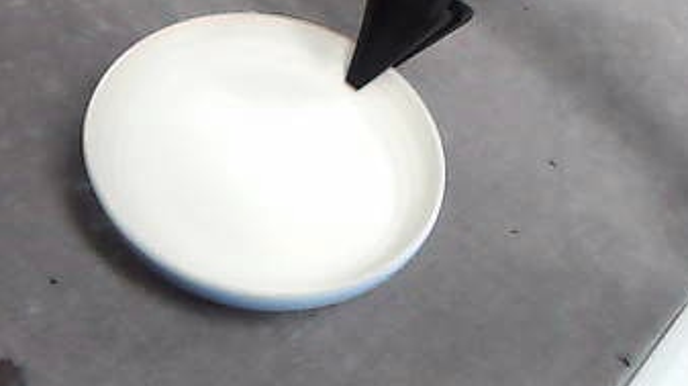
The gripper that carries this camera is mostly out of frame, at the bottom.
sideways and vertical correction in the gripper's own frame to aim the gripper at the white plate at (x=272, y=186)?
62mm left / 142mm down
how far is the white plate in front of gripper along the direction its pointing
415mm
